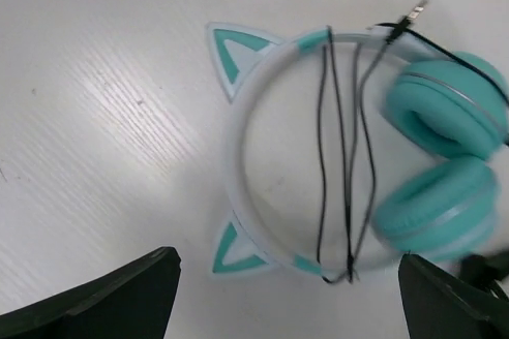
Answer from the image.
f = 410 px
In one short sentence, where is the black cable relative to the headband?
The black cable is stretched across the opening of the headband.
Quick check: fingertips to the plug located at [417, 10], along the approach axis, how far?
around 23.0 centimeters
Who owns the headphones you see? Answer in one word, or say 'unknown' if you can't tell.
Unknown
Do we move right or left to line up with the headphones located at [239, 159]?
left
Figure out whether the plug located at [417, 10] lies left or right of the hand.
right
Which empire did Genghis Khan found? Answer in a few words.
The Mongol Empire
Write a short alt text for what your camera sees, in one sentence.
Teal and white cat-ear headphones with a black cable lie on a pale surface in front of a robot gripper.
